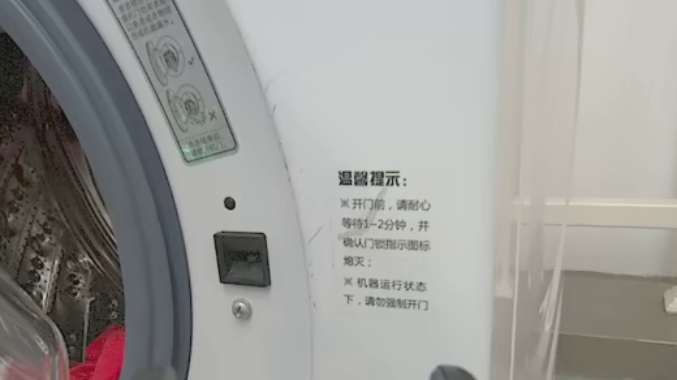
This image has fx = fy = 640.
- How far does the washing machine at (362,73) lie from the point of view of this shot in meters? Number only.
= 0.202
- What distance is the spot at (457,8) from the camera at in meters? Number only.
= 0.189
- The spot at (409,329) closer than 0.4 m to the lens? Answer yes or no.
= yes
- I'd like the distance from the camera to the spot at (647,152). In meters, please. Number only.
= 1.137
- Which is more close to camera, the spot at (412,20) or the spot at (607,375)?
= spot at (412,20)
